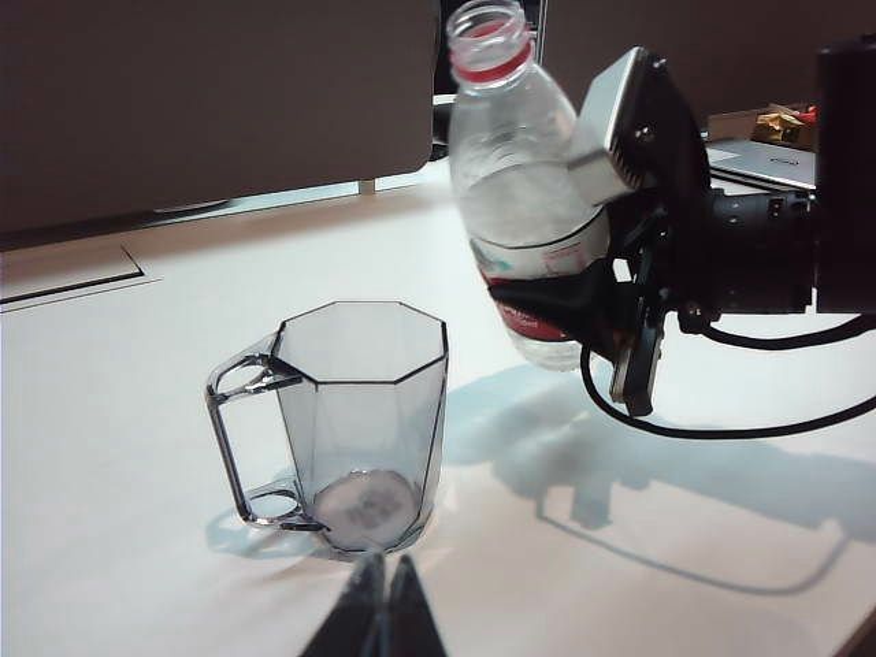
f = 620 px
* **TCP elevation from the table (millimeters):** 162
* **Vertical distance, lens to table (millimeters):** 241
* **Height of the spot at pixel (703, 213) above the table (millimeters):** 156
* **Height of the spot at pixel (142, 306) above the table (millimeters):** 0
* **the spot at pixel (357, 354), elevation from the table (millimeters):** 79
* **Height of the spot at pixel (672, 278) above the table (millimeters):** 124
